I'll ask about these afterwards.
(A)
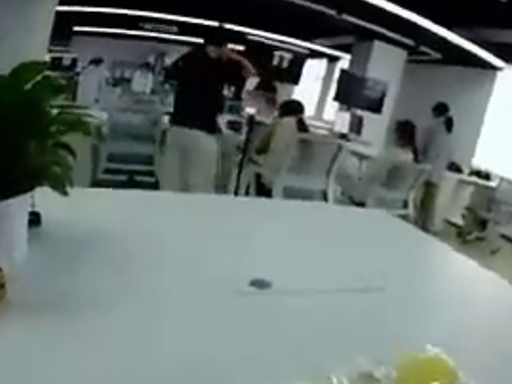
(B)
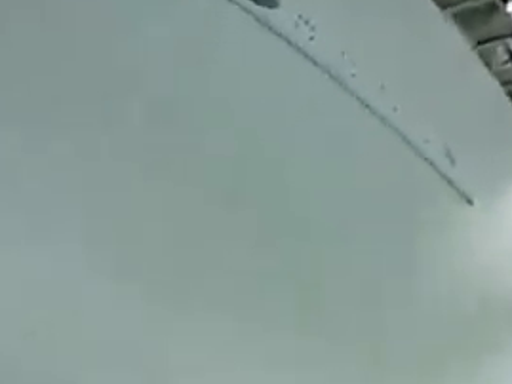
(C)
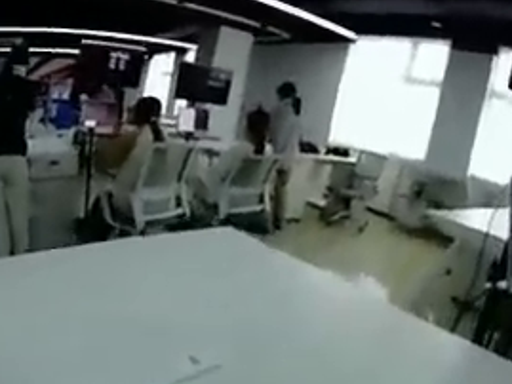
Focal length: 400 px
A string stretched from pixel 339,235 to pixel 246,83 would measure 401 cm.
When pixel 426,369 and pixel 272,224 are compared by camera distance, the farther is pixel 272,224.
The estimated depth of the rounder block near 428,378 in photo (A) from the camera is 40 cm.
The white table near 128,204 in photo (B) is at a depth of 13 cm.
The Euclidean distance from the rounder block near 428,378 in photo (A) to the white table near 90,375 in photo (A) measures 40 cm.
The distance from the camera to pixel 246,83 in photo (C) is 727 cm.
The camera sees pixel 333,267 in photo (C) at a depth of 332 cm.
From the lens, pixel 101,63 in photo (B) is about 15 cm away.
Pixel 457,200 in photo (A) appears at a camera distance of 445 cm.
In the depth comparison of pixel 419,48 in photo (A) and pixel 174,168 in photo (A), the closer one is pixel 174,168 in photo (A).
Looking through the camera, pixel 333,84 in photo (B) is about 26 cm away.
